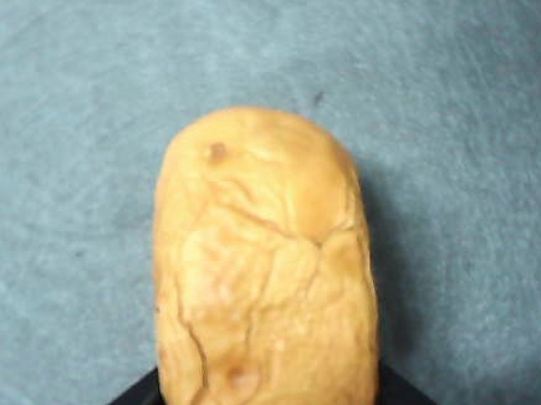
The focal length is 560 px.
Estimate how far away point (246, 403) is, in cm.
9.7
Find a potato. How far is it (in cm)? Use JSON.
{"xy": [264, 313], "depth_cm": 9.9}
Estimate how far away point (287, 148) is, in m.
0.111
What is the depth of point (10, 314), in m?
0.156
